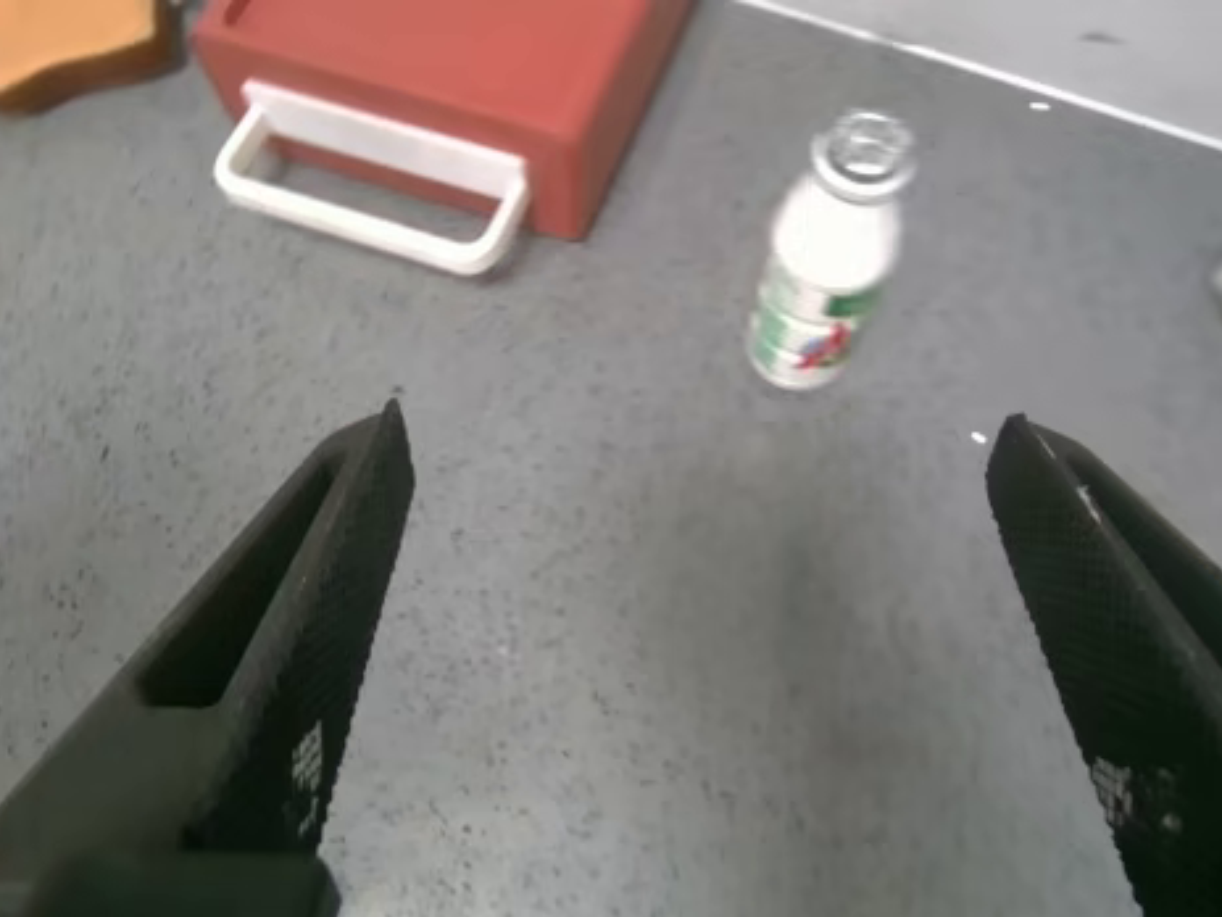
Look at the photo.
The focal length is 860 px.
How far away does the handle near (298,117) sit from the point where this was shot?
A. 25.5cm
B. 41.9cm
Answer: B
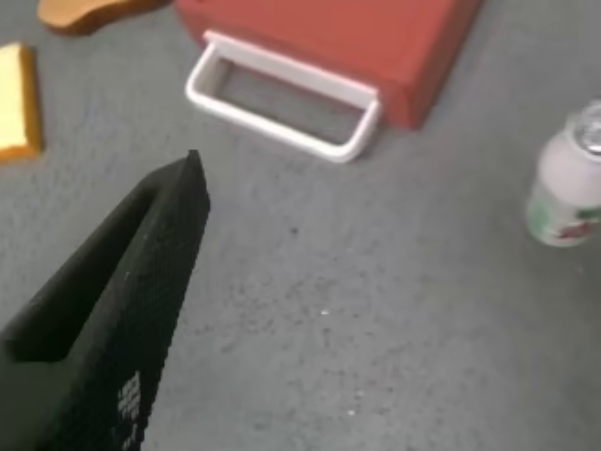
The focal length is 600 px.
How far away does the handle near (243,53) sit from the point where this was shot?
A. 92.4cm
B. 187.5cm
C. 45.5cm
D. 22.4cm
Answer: C
